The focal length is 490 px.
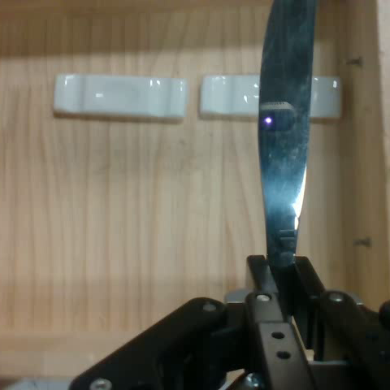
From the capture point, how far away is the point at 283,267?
0.18 metres

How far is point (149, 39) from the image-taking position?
41.5 centimetres

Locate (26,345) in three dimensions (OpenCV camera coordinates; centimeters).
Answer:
(-12.8, 11.5, 37.8)

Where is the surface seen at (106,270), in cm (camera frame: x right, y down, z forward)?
(-7.2, 6.2, 40.0)

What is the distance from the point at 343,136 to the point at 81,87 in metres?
0.22

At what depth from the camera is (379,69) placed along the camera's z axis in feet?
1.07

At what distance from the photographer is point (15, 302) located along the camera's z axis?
1.331 ft

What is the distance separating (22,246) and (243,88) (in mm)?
224

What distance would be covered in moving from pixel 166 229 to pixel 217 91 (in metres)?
0.12

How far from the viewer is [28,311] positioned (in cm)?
40.3

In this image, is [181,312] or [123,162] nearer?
[181,312]

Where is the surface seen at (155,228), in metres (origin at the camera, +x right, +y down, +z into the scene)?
(-0.033, 0.028, 0.399)

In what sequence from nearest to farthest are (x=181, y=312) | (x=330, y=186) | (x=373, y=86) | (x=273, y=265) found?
1. (x=181, y=312)
2. (x=273, y=265)
3. (x=373, y=86)
4. (x=330, y=186)

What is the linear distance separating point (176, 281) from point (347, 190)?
15.2 centimetres

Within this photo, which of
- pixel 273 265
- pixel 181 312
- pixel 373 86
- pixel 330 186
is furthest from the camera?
pixel 330 186

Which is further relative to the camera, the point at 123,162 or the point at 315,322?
the point at 123,162

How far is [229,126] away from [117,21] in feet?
0.43

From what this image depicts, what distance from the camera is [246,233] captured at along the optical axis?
39.0 cm

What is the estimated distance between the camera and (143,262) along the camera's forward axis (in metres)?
0.40

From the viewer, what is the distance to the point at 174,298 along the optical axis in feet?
1.28

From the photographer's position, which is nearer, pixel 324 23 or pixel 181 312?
pixel 181 312

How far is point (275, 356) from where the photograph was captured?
0.10 metres

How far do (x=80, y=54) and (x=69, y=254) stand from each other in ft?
0.56
